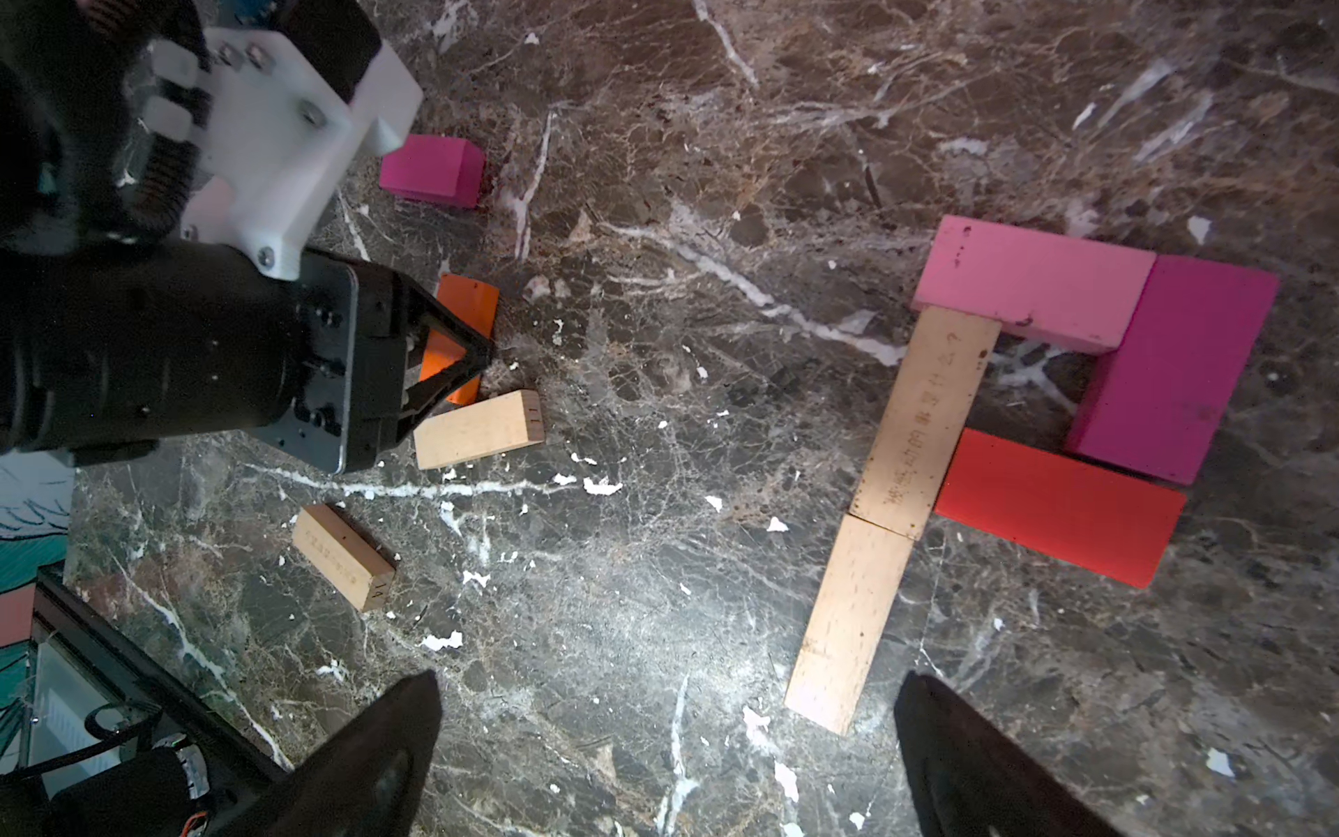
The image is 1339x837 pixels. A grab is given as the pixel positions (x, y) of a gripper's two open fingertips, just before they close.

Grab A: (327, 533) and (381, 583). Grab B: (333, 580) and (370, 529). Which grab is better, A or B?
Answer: B

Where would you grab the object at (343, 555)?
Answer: [[317, 586], [385, 518]]

